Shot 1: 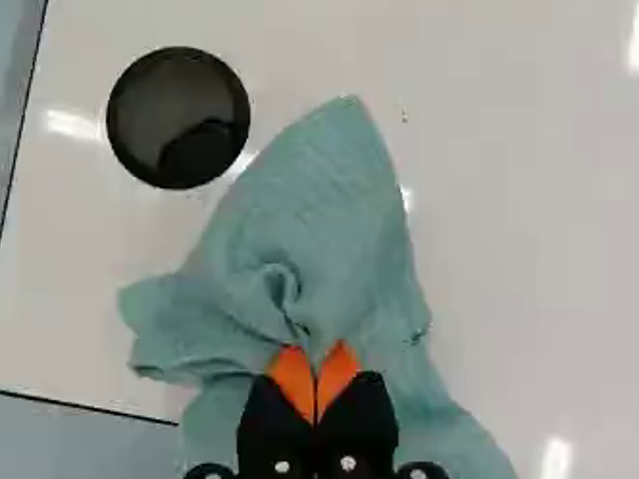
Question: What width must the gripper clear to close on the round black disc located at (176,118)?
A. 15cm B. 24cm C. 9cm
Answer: C. 9cm

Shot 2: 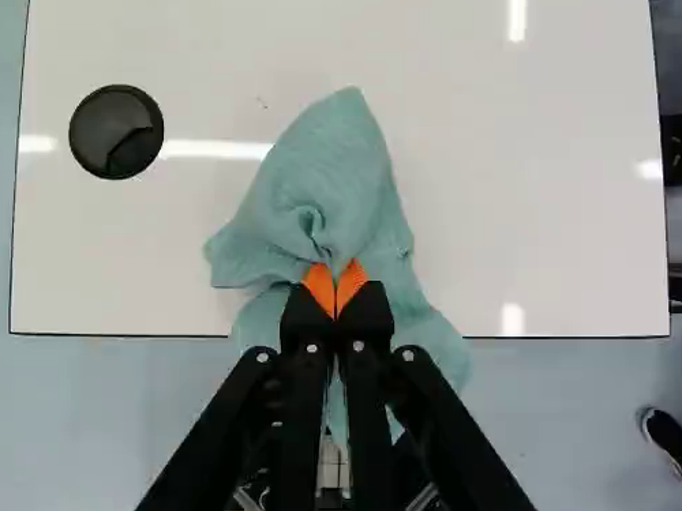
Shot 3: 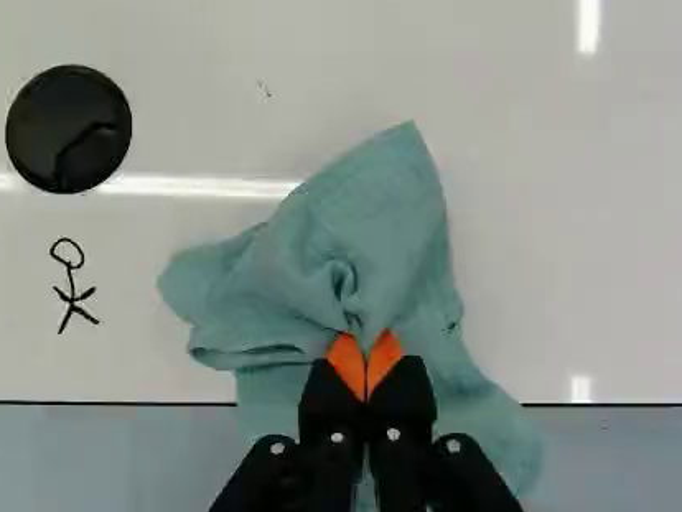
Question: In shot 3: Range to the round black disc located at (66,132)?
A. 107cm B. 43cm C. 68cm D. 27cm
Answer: D. 27cm

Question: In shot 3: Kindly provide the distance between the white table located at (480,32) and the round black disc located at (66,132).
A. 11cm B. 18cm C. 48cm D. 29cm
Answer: D. 29cm

